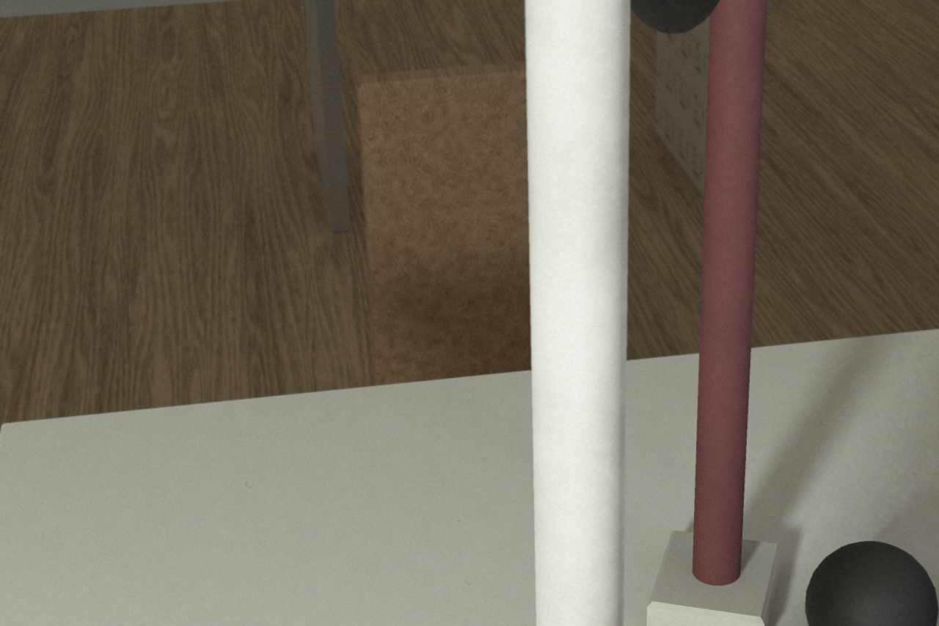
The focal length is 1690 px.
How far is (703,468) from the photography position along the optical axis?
2.480 ft

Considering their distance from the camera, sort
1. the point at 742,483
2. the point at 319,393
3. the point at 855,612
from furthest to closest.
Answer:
the point at 319,393 → the point at 742,483 → the point at 855,612

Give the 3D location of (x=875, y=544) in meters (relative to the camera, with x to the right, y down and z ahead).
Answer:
(0.176, 0.100, 0.733)

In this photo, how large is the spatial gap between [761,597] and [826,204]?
8.903 ft

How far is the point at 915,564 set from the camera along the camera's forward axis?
28.62 inches

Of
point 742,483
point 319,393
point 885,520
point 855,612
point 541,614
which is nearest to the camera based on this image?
point 541,614

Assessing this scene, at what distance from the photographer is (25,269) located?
3236 mm

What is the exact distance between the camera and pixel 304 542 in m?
0.849

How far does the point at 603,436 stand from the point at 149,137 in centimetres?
355.2

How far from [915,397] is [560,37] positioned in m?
0.628

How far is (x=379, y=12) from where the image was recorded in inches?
186.42

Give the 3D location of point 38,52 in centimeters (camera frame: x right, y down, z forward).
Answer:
(-114.6, -69.4, 449.5)

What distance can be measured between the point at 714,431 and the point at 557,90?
1.233ft

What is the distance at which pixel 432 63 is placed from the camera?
14.113 feet

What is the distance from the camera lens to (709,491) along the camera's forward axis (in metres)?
0.758

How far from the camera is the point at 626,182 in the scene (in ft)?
1.349

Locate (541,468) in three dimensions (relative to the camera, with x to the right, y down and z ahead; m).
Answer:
(0.019, 0.041, 0.444)

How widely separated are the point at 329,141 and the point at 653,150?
803 millimetres

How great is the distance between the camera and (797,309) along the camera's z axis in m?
2.974

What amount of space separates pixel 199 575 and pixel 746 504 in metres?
0.279

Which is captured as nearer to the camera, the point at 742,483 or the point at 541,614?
the point at 541,614

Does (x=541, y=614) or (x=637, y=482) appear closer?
(x=541, y=614)
